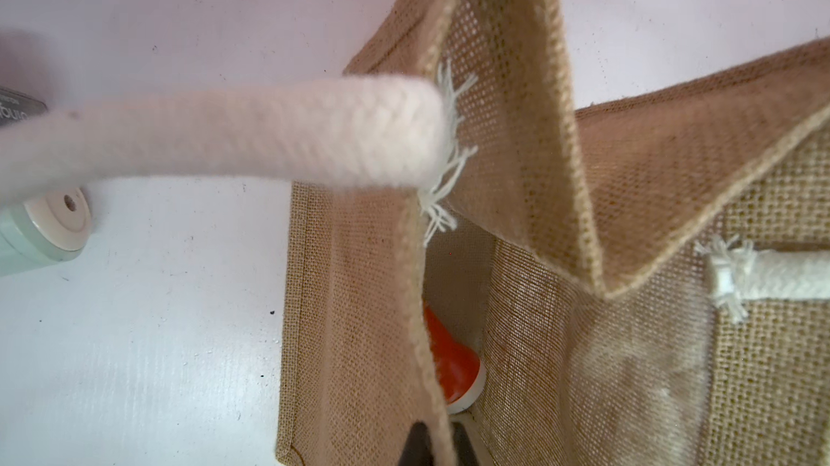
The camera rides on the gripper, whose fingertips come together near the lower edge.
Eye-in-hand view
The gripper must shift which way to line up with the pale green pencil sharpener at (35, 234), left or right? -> Left
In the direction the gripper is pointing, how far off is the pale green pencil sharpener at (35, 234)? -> 93 mm
